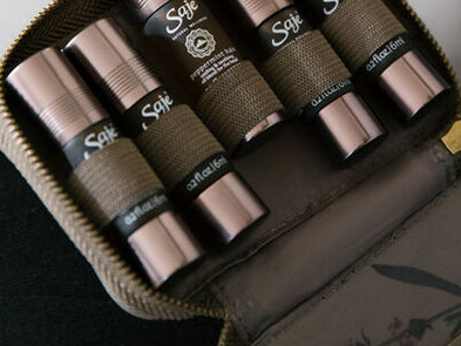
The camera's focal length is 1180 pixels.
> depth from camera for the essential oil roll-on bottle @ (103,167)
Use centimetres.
Looks like 34.0 centimetres.
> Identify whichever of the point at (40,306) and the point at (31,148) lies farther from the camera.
It's the point at (40,306).
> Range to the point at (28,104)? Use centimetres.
Looks like 34.6 centimetres.
